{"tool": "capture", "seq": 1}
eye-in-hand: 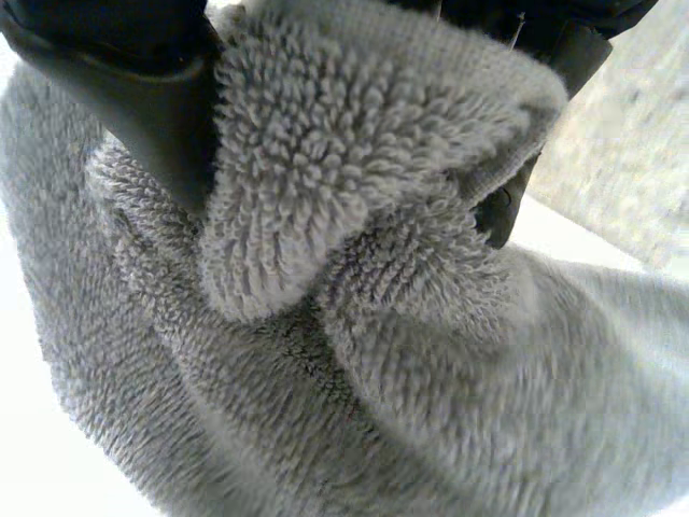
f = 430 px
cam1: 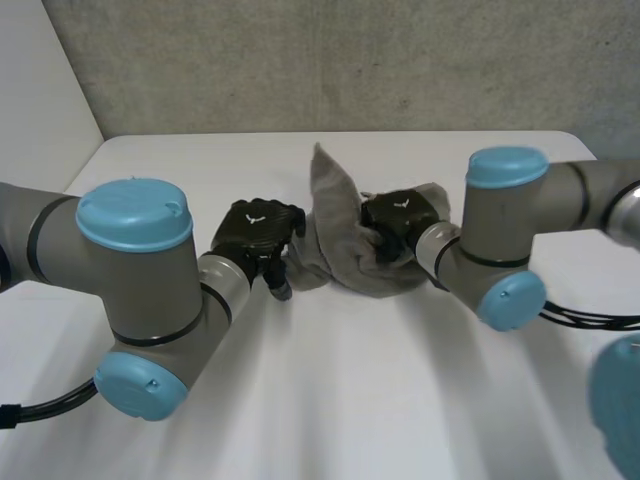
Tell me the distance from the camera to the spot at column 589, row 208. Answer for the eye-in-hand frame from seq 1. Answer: about 50.5 cm
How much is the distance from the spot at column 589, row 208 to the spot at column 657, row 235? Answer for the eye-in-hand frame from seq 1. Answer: about 7.4 cm
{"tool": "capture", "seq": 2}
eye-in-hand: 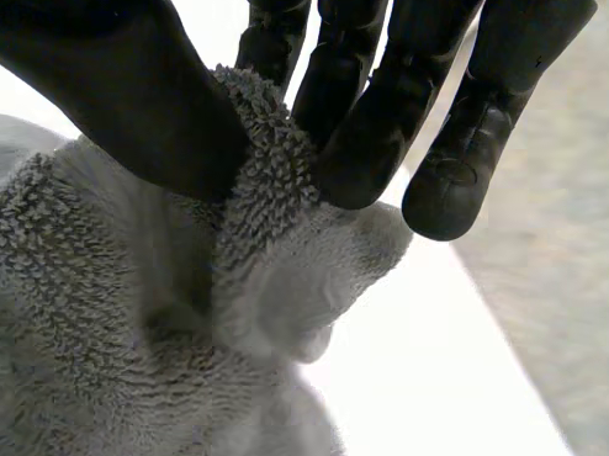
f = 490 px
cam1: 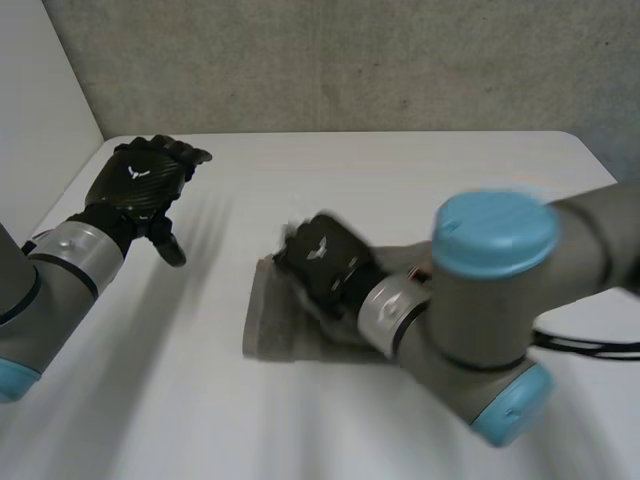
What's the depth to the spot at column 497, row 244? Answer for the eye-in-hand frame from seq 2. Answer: about 71.0 cm
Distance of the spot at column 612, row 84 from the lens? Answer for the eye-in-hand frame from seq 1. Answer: about 46.7 cm
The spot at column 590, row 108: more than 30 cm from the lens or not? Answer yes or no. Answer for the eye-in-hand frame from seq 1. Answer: yes
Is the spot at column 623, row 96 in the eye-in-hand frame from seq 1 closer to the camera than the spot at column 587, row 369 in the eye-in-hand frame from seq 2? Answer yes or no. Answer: yes
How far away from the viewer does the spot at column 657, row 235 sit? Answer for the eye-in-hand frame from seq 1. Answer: about 46.7 cm
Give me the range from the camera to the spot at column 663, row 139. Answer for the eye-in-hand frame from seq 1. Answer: about 44.8 cm
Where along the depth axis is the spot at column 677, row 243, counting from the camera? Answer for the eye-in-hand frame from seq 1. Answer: about 45.7 cm
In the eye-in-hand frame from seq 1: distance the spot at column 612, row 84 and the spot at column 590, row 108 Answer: about 3.0 cm
